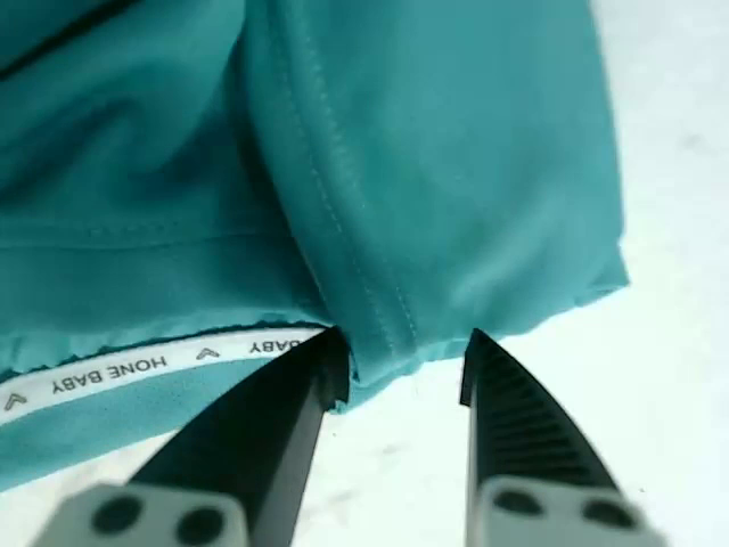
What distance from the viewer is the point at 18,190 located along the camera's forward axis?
0.353 feet

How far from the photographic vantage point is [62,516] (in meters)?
0.070

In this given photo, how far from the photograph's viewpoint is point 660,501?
188 millimetres

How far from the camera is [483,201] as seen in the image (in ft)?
0.434

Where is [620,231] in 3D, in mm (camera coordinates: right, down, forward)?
(69, -12, 145)

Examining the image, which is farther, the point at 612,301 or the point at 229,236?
the point at 612,301

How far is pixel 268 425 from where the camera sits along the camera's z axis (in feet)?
0.316

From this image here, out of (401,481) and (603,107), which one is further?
(401,481)

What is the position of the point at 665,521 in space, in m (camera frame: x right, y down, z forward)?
(0.109, 0.093, 0.192)

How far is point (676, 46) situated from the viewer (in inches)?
5.12

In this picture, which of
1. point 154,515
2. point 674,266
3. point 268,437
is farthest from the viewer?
point 674,266

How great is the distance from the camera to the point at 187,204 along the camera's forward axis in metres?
0.118

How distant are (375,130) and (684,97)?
8.4 cm

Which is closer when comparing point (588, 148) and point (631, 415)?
point (588, 148)

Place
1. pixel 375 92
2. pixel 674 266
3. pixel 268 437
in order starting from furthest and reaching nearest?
pixel 674 266 > pixel 375 92 > pixel 268 437

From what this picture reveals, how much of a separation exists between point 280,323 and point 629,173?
0.334ft

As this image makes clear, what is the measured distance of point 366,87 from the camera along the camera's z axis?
11.5cm

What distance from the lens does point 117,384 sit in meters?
0.126

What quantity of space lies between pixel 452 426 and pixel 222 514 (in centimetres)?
10.0

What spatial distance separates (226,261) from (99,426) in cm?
5.4

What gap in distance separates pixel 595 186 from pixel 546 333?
4.5 cm

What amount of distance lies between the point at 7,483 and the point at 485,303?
132 millimetres

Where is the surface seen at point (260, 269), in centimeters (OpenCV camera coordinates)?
(-2.8, -0.1, 12.6)
